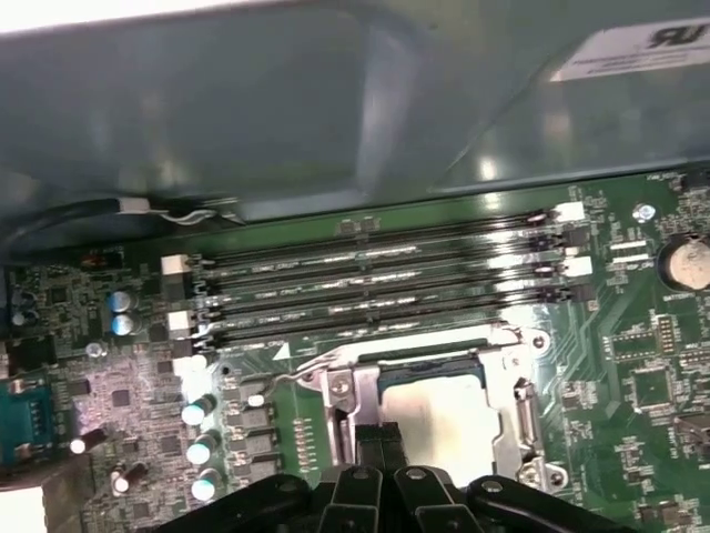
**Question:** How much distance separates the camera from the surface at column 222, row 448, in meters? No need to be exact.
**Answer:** Estimated at 0.17 meters.

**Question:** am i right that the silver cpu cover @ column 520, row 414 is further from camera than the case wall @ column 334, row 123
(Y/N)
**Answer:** Y.

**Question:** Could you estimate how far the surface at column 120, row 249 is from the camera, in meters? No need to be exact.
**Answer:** I'd say 0.18 meters.

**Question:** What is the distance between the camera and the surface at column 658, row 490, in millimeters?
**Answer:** The surface at column 658, row 490 sits about 179 millimeters away.

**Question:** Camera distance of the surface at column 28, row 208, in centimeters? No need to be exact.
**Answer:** 11 centimeters from the camera.

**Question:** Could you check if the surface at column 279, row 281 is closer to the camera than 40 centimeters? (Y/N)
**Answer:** Y.

